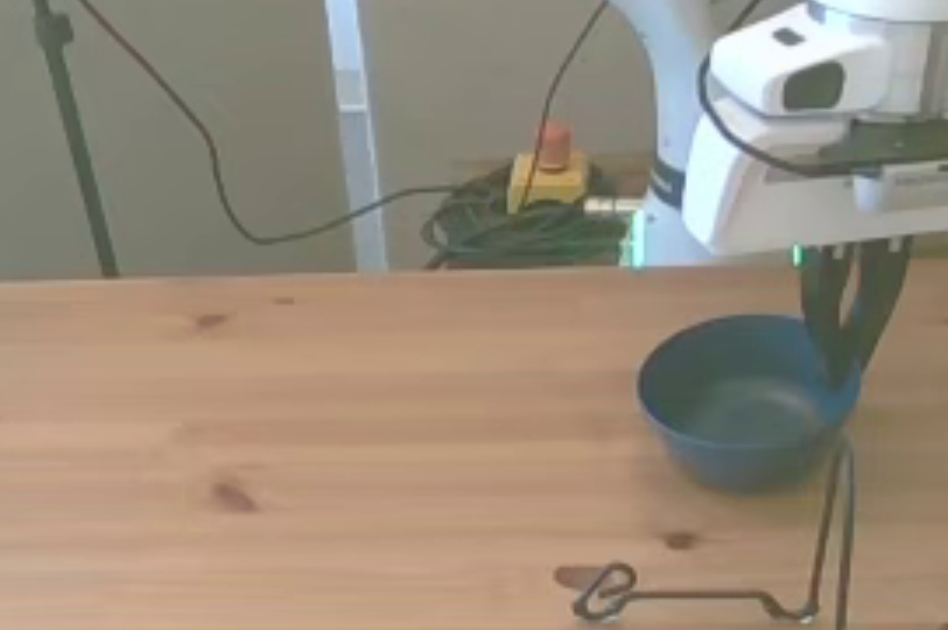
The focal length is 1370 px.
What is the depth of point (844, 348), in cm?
76.5
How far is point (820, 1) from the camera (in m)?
0.665
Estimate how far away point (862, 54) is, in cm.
64.9
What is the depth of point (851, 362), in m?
0.774
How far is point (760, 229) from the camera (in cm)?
70.0
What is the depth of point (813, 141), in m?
0.677
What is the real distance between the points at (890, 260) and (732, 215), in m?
0.110
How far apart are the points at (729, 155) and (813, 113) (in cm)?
4.4
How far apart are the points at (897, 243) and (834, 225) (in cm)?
4.9
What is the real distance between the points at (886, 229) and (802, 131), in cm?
9.0
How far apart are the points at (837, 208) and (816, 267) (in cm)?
5.0
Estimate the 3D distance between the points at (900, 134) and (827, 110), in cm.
4.8
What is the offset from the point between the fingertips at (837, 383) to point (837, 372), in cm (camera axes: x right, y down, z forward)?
-0.4, -0.6, -1.8
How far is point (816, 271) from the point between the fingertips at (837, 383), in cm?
7.6
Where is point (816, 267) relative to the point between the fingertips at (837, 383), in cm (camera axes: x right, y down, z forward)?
-2.1, -6.4, -4.0
